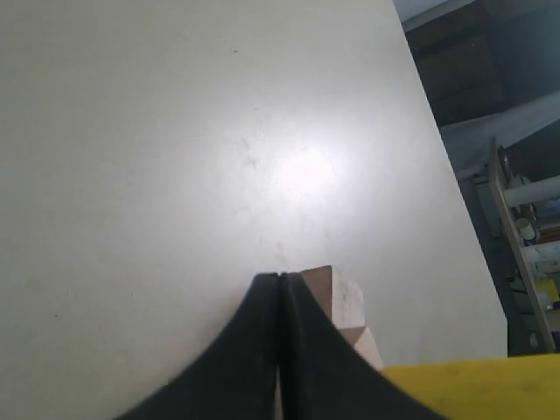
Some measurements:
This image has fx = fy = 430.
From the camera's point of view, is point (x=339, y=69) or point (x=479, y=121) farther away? Point (x=479, y=121)
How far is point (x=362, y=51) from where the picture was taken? ~54.2cm
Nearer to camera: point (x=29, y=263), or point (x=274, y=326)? Point (x=274, y=326)
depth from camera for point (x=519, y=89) ~246.5cm
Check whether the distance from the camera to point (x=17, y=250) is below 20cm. Yes
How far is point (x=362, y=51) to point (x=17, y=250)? ~48.4cm
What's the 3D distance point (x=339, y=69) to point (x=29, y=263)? ~37.4cm
